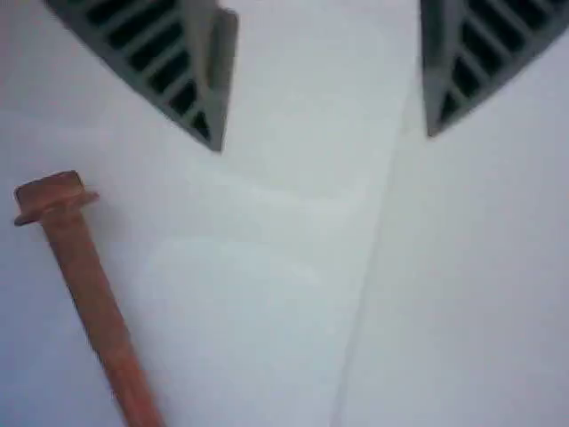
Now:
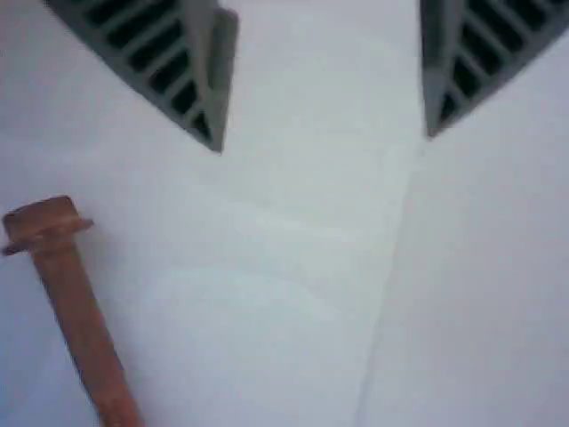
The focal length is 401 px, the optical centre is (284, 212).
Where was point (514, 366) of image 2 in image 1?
[510, 372]
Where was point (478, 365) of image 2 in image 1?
[476, 370]
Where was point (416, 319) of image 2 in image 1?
[416, 326]
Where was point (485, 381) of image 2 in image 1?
[483, 386]
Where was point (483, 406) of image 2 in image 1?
[480, 411]
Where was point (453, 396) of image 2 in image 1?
[452, 400]
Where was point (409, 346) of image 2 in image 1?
[409, 352]
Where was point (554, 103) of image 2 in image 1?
[544, 123]
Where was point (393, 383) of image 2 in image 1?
[394, 388]
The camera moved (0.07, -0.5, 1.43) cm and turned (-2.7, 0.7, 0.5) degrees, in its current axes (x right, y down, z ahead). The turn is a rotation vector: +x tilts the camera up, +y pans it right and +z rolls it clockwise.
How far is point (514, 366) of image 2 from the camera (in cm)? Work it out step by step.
Match in image 1: (510, 372)
Lens distortion: small
Corrected for the turn = (510, 372) rotated by (2.7, -0.7, -0.5) degrees = (501, 348)
Parallax in y = 348 - 366 = -18 px
Pixels from centre = 348 - 212 = 136 px
Depth = (focal length * move down - pixels from centre * move ahead) / parallax = (401 * (-0.5) - 136 * 1.43) / (-18) = (-200.5 - 194.48) / (-18) = -394.98 / (-18) = 21.9 cm
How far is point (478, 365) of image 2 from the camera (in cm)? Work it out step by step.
Match in image 1: (476, 370)
Lens distortion: small
Corrected for the turn = (476, 370) rotated by (2.7, -0.7, -0.5) degrees = (468, 346)
Parallax in y = 346 - 365 = -19 px
Pixels from centre = 346 - 212 = 134 px
Depth = (focal length * move down - pixels from centre * move ahead) / parallax = (401 * (-0.5) - 134 * 1.43) / (-19) = (-200.5 - 191.62) / (-19) = -392.12 / (-19) = 20.6 cm
